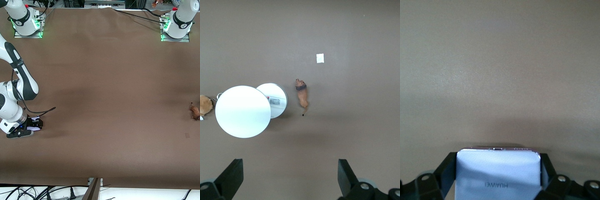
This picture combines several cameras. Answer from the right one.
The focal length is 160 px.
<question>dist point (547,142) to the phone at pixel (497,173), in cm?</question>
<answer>5.9 centimeters</answer>
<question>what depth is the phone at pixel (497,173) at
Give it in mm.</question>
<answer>135 millimeters</answer>
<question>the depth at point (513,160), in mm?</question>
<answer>134 millimeters</answer>
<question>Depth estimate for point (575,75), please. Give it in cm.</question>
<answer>15.7 centimeters</answer>
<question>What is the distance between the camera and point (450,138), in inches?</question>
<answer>6.8 inches</answer>
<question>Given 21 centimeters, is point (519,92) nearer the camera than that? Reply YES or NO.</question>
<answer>YES</answer>
